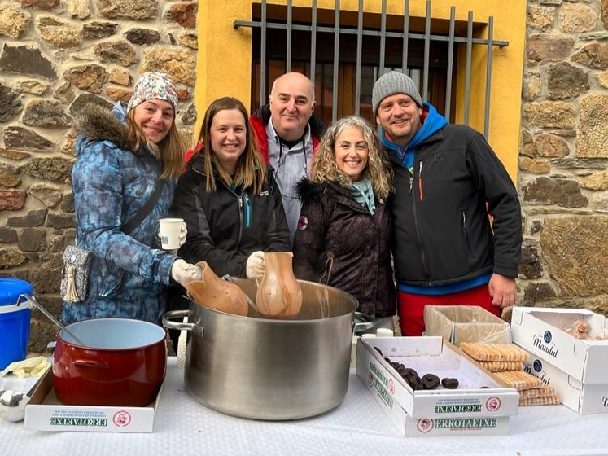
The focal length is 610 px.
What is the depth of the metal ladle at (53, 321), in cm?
138.8
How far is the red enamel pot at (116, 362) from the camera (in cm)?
135.4
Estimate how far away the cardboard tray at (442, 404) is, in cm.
139.4
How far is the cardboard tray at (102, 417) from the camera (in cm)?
132.7
